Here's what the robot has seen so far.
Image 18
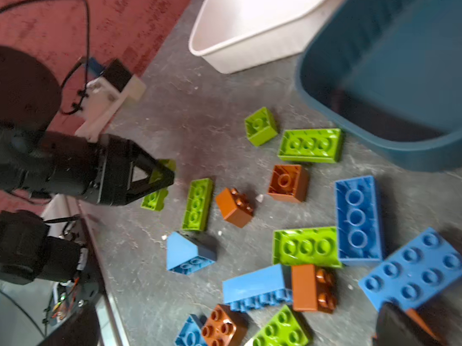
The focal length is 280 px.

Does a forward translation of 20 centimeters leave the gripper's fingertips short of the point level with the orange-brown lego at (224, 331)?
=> No
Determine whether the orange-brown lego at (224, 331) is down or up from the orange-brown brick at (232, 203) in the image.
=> Down
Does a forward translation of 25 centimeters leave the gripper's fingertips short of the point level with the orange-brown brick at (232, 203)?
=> No
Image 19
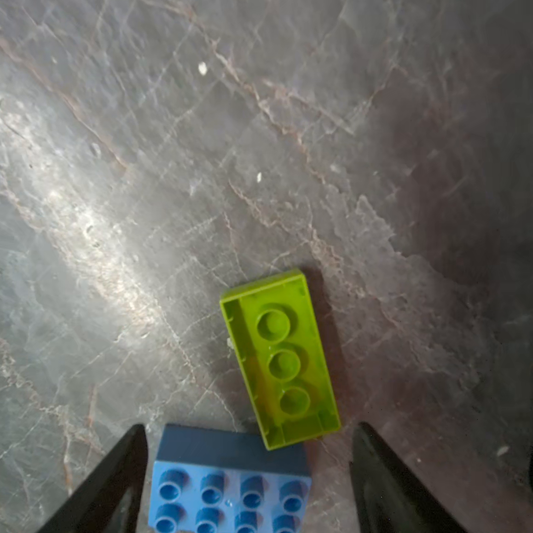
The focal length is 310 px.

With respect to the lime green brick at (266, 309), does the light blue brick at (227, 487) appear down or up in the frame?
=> Down
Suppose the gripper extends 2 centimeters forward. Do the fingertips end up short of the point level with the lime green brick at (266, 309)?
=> Yes
